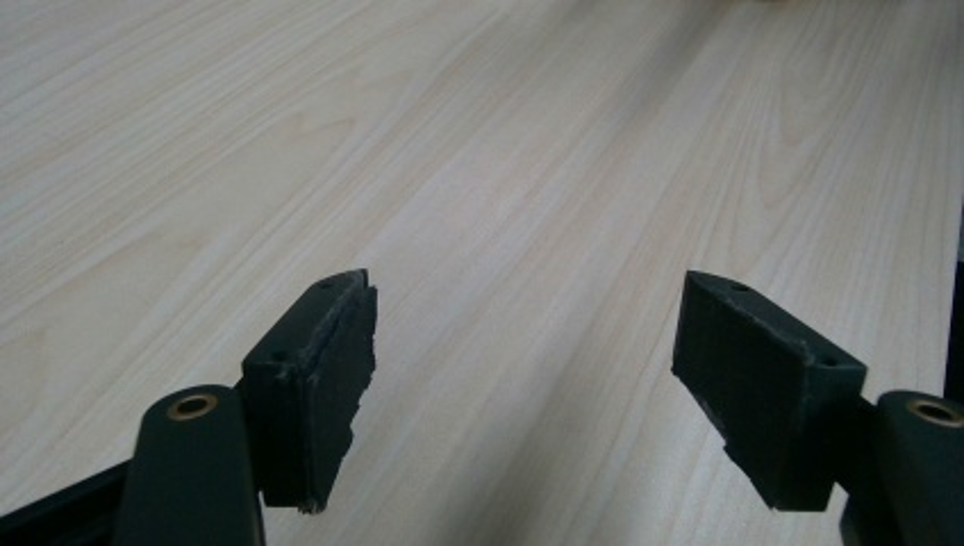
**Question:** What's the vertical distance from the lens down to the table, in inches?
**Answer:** 5.8

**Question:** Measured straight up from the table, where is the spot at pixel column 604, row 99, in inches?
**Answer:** 0.0

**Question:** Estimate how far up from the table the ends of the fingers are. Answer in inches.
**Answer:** 2.0

